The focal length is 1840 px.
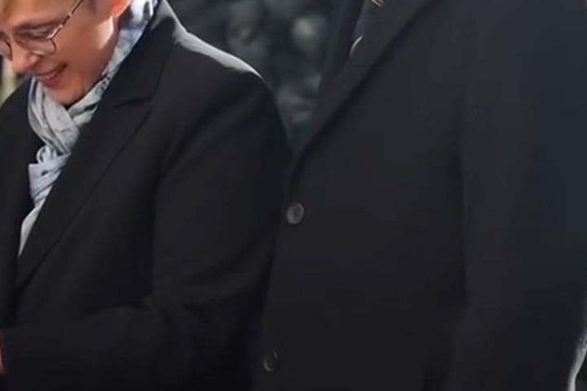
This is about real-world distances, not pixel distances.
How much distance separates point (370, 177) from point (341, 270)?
0.15 meters

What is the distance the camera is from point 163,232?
3111 mm

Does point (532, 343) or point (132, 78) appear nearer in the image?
point (532, 343)

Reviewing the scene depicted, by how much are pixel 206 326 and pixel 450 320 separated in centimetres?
49

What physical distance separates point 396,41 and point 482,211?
35 centimetres

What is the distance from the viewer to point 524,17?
2617 millimetres

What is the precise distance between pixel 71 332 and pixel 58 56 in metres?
0.49

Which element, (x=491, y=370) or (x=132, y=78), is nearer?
(x=491, y=370)

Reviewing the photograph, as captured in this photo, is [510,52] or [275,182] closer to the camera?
[510,52]

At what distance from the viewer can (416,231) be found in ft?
8.94

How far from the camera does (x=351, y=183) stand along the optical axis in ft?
9.17

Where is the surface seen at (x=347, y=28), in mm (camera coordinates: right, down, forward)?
(92, -284, 3156)

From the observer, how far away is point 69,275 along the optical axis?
3.17 meters

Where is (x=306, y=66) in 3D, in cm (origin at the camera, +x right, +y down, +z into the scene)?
(14, -139, 1992)

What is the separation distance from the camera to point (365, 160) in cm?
278

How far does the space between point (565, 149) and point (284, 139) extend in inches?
29.9

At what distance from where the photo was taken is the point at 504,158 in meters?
2.56

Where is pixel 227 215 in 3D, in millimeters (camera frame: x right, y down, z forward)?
(-110, 34, 3067)

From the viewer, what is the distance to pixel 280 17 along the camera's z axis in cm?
2001

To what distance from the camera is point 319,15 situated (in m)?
19.9

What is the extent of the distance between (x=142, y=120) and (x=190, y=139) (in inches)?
3.7
